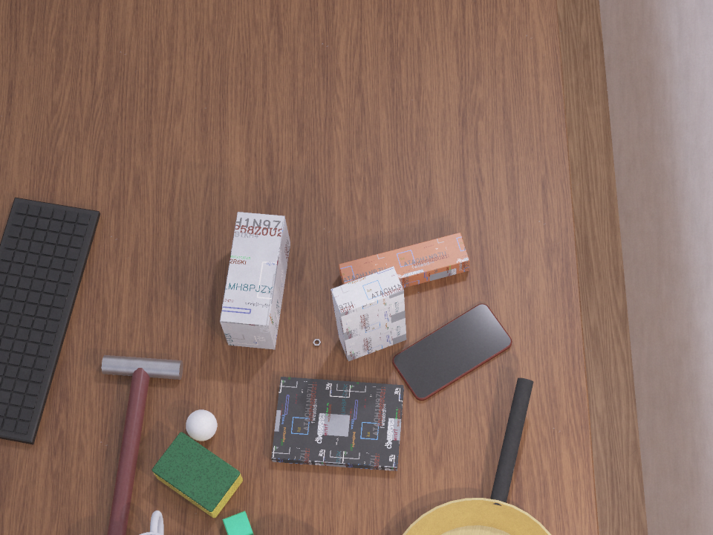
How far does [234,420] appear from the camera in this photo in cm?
215.3

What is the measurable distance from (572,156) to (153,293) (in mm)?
1245

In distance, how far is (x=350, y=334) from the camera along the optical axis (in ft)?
6.844

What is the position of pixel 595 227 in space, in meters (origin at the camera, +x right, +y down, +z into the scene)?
(0.482, -0.080, 3.136)

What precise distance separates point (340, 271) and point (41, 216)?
1.481ft

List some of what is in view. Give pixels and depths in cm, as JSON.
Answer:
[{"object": "book", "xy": [338, 423], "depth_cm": 212.6}, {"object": "box", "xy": [370, 313], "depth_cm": 204.5}]

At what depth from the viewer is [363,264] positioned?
2.194 m

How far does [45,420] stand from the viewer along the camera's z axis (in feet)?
7.108

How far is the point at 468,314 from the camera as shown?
2.189 m

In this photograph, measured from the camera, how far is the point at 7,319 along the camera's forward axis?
7.264ft

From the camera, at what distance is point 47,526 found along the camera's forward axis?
6.914 feet

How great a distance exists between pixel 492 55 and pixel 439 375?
52.3 cm

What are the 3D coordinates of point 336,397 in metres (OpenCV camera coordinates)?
(-0.028, 0.179, 2.141)

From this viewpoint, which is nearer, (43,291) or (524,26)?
(43,291)

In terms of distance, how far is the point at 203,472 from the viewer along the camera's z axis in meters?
2.085

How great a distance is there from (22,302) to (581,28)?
5.121 ft

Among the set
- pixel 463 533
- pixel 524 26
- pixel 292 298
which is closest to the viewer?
pixel 463 533
